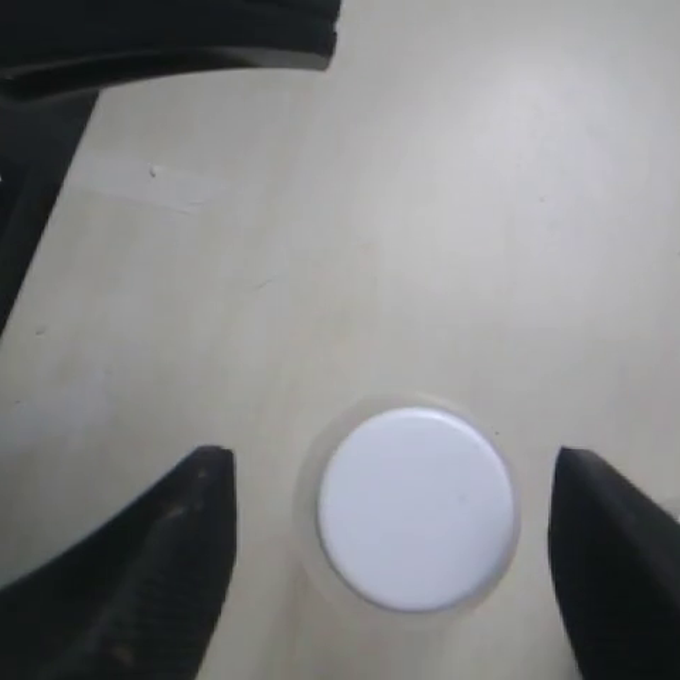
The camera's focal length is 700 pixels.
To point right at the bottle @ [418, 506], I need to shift 0.4 cm right and 1.3 cm down.
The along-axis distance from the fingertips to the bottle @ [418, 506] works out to 1.6 cm.
